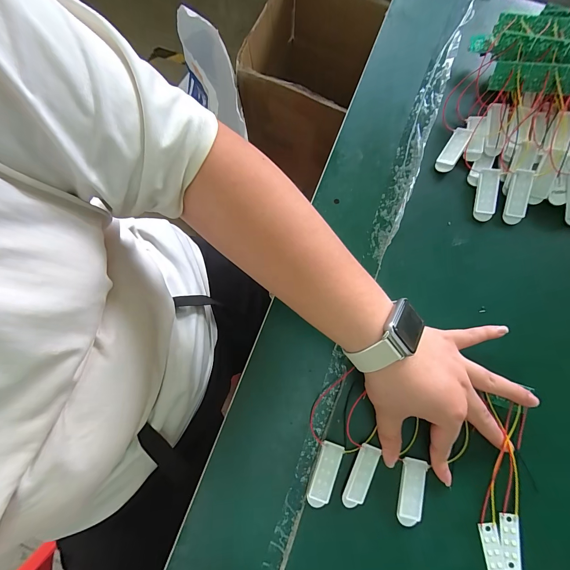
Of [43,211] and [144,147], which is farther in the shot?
[144,147]

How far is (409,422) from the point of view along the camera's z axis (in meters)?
0.29

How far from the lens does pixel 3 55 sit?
13.7cm

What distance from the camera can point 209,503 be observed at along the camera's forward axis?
11.19 inches

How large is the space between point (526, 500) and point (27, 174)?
0.47m

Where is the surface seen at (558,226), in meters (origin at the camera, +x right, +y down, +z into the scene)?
(0.311, -0.066, 0.342)

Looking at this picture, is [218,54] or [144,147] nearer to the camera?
[144,147]

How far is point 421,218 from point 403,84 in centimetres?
18.2

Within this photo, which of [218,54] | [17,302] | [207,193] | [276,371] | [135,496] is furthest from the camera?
[218,54]

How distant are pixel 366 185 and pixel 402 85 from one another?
14.9 centimetres

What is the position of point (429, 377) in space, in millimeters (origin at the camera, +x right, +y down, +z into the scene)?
(115, 74, 239)

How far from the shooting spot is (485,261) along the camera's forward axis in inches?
13.18

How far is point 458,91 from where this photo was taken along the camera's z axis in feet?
1.19

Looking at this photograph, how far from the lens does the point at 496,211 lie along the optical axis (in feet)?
1.11

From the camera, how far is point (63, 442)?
9.17 inches

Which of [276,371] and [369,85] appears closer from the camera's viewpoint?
[276,371]

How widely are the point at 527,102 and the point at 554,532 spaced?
437mm

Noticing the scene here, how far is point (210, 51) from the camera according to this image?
1.995 ft

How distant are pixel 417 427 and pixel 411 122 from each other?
0.35 m

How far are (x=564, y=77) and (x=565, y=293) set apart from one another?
23.2cm

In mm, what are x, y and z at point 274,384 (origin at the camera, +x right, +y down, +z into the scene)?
(-11, 103, 311)

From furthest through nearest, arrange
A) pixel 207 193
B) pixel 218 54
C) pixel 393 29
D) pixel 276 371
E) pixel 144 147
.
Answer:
pixel 218 54 → pixel 393 29 → pixel 276 371 → pixel 207 193 → pixel 144 147

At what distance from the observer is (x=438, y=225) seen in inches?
13.38
